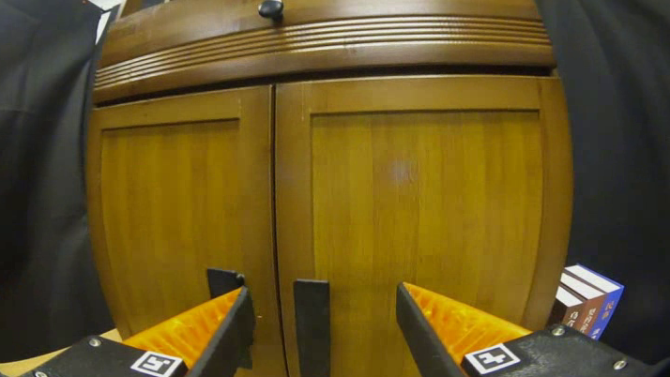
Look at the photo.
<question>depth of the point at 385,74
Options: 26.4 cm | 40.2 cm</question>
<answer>26.4 cm</answer>
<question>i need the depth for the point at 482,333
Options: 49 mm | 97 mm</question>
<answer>97 mm</answer>
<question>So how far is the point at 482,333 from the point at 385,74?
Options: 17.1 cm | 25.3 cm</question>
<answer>25.3 cm</answer>
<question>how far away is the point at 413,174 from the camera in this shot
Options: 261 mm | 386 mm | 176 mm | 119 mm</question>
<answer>261 mm</answer>
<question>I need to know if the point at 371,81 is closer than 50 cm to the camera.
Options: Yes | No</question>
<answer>Yes</answer>
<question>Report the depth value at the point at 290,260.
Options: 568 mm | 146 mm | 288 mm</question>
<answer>288 mm</answer>
